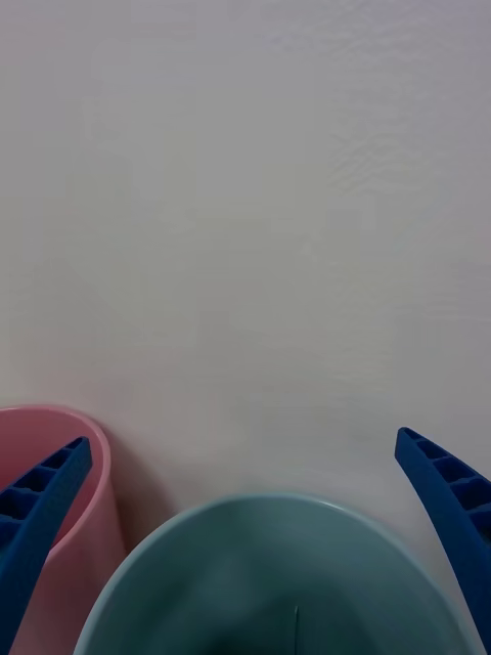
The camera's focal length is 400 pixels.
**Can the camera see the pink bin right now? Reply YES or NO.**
YES.

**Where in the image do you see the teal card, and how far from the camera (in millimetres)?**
No teal card visible.

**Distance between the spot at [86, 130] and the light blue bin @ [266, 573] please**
283 mm.

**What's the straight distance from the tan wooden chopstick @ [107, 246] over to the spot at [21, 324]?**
Not found.

